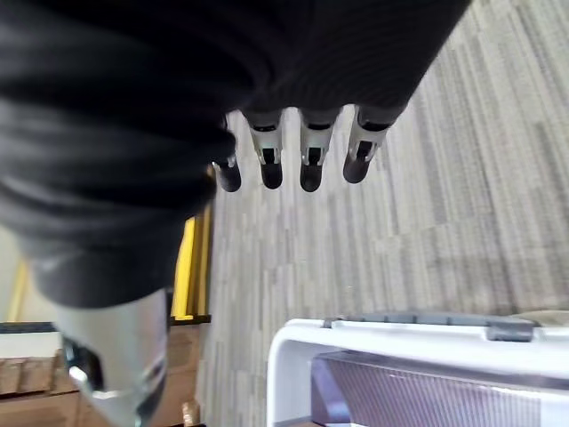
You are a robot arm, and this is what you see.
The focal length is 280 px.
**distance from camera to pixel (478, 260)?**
About 58.5 centimeters.

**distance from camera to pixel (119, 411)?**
About 9.5 centimeters.

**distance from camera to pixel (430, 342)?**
About 19.9 centimeters.

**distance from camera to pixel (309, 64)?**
About 7.0 centimeters.

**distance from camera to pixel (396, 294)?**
About 71.8 centimeters.

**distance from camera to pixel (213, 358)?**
About 145.6 centimeters.

